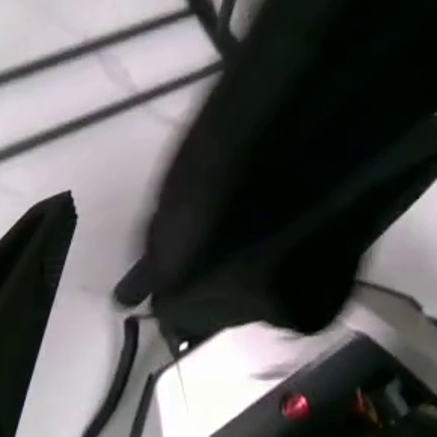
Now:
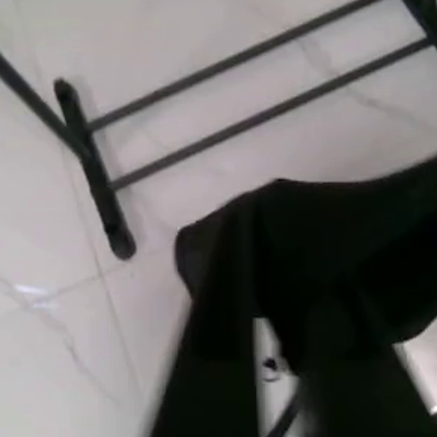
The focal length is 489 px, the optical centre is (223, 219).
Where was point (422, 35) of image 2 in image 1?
[218, 58]
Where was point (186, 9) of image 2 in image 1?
out of view
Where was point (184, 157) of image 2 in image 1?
out of view
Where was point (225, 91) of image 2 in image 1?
[16, 101]
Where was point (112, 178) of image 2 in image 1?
out of view
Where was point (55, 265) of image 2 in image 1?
out of view
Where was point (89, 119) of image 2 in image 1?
out of view
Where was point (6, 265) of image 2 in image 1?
out of view
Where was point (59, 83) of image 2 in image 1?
out of view
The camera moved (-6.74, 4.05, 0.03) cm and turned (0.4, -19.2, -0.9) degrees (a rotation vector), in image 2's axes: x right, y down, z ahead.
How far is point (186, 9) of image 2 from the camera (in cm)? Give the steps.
Same point in image 1: out of view, so can't triangulate
Depth ~ 106.5 cm
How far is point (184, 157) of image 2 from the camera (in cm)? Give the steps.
Same point in image 1: out of view, so can't triangulate
Depth ~ 94.3 cm
